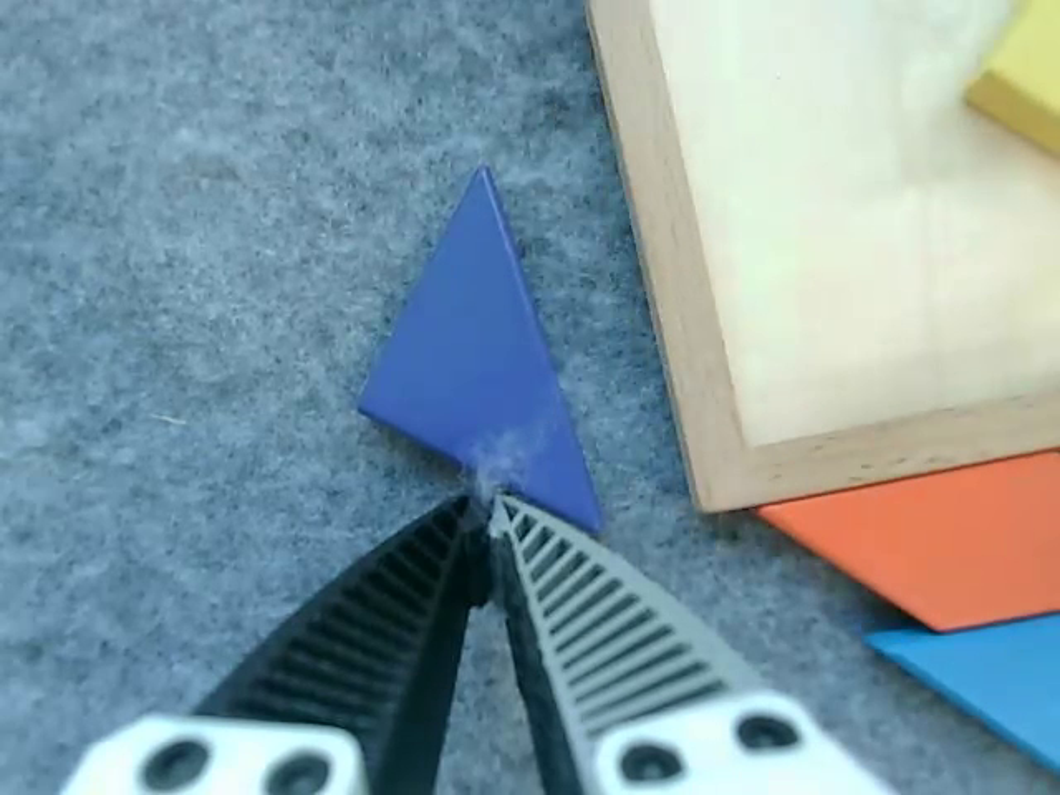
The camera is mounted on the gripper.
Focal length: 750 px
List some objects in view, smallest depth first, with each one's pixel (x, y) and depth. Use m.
1. blue triangle block: [1006, 676], 0.111 m
2. orange block: [974, 545], 0.112 m
3. yellow block: [1017, 85], 0.117 m
4. blue triangle block: [466, 371], 0.122 m
5. wooden tray: [852, 272], 0.125 m

